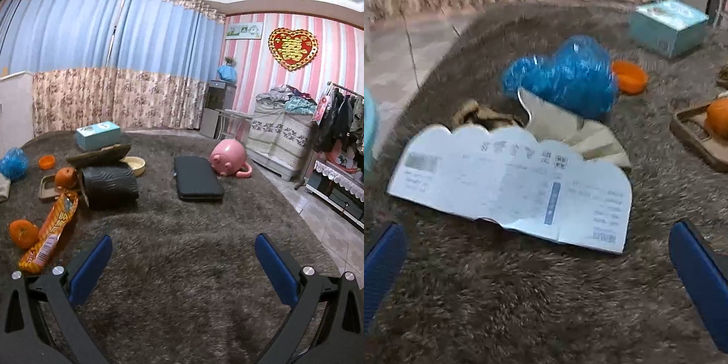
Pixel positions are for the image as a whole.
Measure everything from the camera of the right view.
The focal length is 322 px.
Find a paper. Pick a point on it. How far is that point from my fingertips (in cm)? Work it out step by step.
Where the fingertips would meet: pixel (534, 218), depth ≈ 13.1 cm
Paper: pixel (515, 188), depth ≈ 17.2 cm
Forward = object depth - fingertip depth = 17.2 - 13.1 = 4.1 cm
Right of the fingertips ≈ -1.0 cm
Down from the fingertips ≈ -0.6 cm
Straight-line distance = sqrt(forward^2 + right^2 + down^2) = sqrt(4.1^2 + (-1.0)^2 + (-0.6)^2) = 4.3 cm
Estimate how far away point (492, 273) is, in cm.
15.4
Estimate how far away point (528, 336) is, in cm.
12.8
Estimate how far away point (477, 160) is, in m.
0.182
